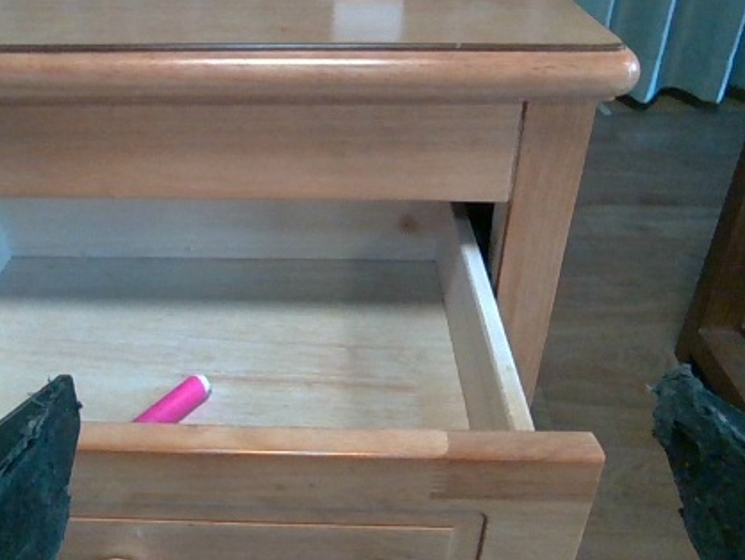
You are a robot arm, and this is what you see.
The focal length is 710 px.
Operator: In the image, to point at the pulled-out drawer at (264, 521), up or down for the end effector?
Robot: down
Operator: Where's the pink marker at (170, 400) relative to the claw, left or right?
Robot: left
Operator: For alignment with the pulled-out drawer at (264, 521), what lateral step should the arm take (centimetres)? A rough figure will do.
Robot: left: 2 cm
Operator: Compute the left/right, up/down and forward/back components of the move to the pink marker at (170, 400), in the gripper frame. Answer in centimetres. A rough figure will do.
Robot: left: 8 cm, down: 22 cm, forward: 23 cm
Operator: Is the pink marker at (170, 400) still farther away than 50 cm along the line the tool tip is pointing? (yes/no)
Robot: no
